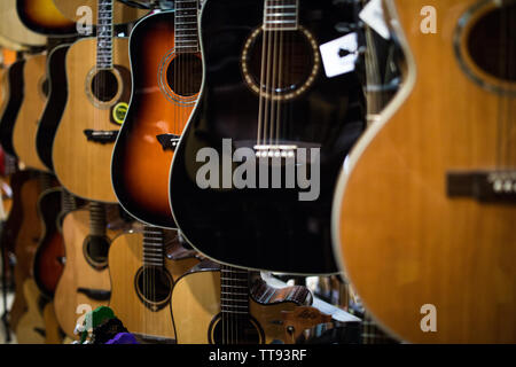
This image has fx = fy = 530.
depth of the sunburst acoustic guitar at x=157, y=110
A: 8.9 ft
B: 6.1 ft
C: 12.8 ft
D: 4.2 ft
D
